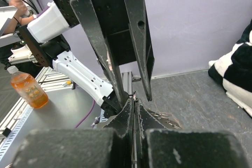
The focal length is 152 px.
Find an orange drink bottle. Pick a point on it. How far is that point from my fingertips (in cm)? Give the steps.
Where the fingertips would meet: pixel (134, 101), depth ~ 15.0 cm
Orange drink bottle: pixel (27, 89), depth ~ 61.6 cm
Ahead = object depth - fingertip depth = 61.6 - 15.0 = 46.6 cm
Right of the fingertips ~ -44.6 cm
Down from the fingertips ~ 0.3 cm
Distance = sqrt(ahead**2 + right**2 + down**2) = sqrt(46.6**2 + (-44.6)**2 + 0.3**2) = 64.5 cm
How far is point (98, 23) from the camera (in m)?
0.157
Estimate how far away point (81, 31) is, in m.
0.655
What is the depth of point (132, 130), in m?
0.078
